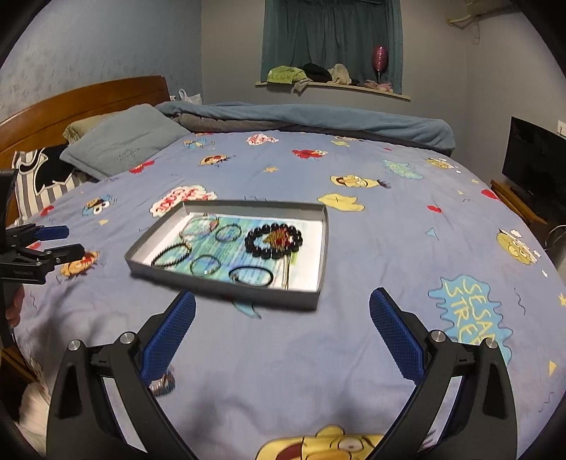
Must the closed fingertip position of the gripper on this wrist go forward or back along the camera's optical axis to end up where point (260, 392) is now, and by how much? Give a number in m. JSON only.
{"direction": "forward", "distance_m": 0.024}

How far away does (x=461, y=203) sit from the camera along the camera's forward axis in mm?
432

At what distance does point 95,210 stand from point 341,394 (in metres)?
0.70

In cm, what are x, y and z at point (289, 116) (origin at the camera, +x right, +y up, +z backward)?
(5.1, 62.3, -105.6)

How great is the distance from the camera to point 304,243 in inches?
13.27

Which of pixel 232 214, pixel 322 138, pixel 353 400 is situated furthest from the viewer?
pixel 322 138

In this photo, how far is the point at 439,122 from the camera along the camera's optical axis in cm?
84.2

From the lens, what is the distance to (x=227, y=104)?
1.32 m

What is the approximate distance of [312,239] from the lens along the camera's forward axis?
1.125ft

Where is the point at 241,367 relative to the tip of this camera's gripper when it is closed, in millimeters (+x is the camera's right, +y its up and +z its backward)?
(-38, -92, -47)

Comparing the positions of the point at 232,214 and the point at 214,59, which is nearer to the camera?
the point at 232,214

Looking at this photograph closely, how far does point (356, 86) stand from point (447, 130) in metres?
1.33

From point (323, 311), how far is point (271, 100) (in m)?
2.32

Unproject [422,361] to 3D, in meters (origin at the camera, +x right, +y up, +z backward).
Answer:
(0.049, -0.045, -0.054)

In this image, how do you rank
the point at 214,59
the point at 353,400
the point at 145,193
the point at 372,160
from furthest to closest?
the point at 214,59 → the point at 372,160 → the point at 145,193 → the point at 353,400

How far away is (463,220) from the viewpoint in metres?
0.37

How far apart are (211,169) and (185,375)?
60.9 centimetres

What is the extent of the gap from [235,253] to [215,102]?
2.42 metres

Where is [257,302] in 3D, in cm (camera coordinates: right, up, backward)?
(-2.7, -8.3, -24.6)

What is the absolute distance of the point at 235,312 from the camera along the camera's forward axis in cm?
23.6

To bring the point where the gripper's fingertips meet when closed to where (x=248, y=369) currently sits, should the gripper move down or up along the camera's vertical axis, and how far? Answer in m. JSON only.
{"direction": "down", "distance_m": 0.092}

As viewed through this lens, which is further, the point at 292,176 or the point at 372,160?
the point at 372,160

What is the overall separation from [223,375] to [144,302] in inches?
6.18

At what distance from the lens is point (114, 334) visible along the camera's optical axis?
7.64 inches

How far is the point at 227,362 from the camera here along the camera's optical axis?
7.12 inches

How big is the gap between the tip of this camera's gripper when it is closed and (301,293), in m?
0.10
